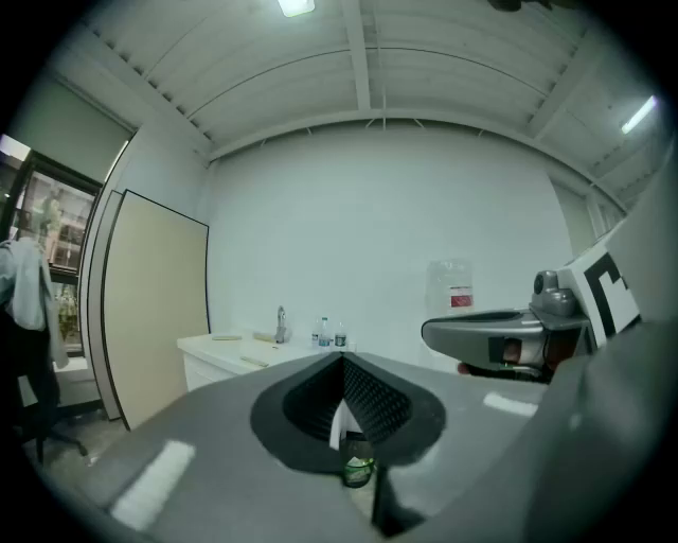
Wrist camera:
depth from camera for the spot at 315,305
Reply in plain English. Its depth is about 42.6 in.
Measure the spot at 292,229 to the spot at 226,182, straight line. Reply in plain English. Straight line: 46.1 in.
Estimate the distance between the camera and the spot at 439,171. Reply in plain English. It's roughly 41.1 in from the lens.
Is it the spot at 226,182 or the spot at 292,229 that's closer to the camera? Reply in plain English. The spot at 292,229 is closer to the camera.
